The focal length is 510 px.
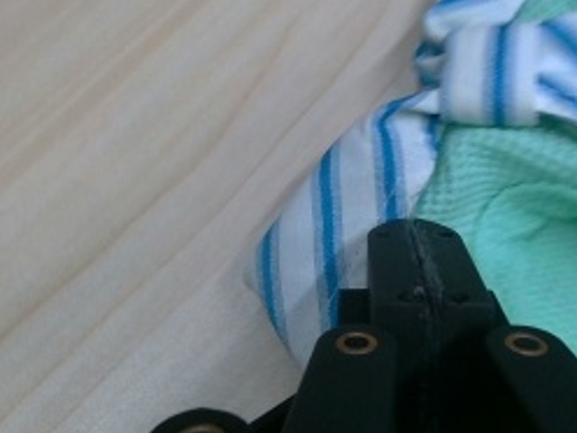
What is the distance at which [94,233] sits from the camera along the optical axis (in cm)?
13.7

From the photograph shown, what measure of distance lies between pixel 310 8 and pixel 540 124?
8.0 cm

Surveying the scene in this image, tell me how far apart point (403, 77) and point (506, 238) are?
60mm

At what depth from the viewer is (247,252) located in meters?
0.129

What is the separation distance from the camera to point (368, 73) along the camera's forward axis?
143 mm

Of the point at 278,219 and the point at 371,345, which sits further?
the point at 278,219

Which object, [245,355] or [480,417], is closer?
[480,417]

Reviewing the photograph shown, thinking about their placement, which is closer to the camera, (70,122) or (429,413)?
(429,413)

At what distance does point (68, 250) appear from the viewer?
13.6 cm

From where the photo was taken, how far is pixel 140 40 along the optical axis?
15.8cm

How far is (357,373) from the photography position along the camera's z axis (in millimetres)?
64

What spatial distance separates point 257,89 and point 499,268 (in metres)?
0.084

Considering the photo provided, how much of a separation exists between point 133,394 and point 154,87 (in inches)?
3.27

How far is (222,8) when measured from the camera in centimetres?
15.9

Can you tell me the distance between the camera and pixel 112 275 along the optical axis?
132mm

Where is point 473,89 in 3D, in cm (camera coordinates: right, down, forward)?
(4.1, -2.8, 10.8)

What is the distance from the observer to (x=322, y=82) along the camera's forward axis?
0.144m

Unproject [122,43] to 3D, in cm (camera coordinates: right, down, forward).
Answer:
(-4.8, -5.1, 15.8)

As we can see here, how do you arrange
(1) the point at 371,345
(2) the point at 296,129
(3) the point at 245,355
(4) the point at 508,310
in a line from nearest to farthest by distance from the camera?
(1) the point at 371,345, (4) the point at 508,310, (3) the point at 245,355, (2) the point at 296,129

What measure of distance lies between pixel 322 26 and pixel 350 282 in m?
0.087

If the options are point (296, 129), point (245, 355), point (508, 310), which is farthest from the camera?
point (296, 129)

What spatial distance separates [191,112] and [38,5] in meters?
0.064

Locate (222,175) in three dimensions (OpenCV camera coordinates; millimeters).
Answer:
(-17, -11, 138)
